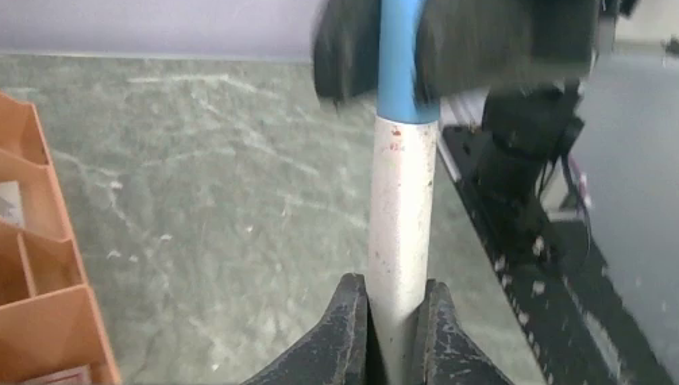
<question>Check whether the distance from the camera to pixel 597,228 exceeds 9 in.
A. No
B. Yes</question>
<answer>B</answer>
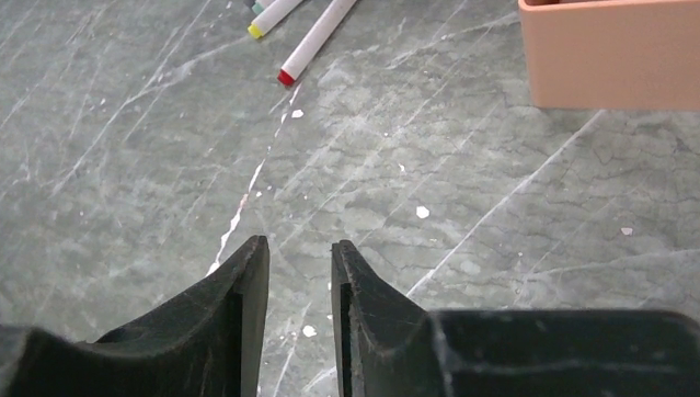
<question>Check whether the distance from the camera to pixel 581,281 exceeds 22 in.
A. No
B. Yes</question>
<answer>A</answer>
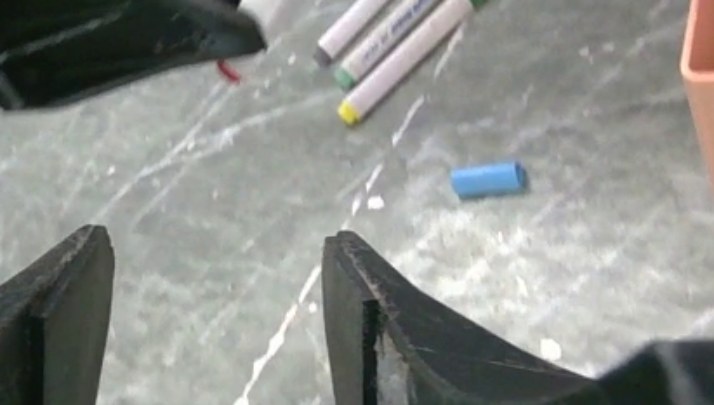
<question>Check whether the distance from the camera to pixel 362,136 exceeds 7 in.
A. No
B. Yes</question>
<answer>B</answer>
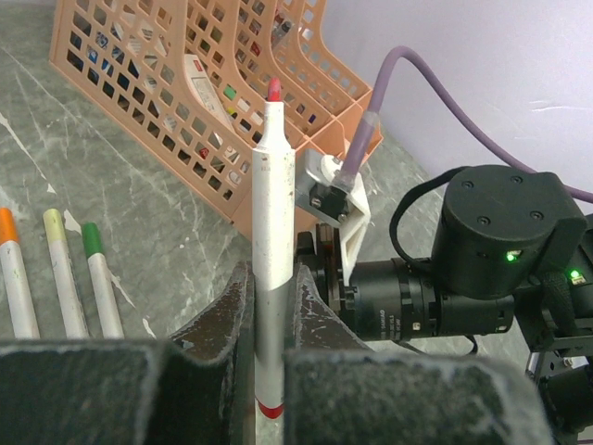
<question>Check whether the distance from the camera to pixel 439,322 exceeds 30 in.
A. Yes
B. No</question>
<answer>B</answer>
